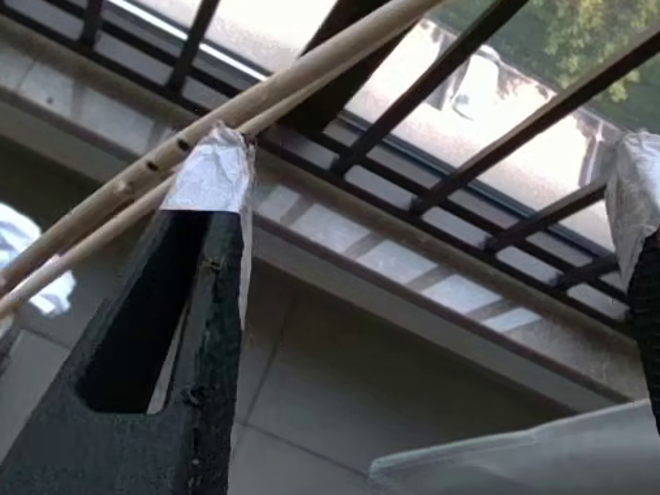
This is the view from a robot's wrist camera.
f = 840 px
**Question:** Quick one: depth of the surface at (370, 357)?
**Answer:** Roughly 57.9 in

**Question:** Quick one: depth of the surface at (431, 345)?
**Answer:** Roughly 59.4 in

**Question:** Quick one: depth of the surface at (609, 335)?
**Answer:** Roughly 51.0 in

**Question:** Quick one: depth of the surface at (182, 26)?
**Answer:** Roughly 44.9 in

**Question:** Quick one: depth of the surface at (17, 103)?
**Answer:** Roughly 46.1 in

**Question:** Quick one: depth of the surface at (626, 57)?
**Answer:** Roughly 32.4 in

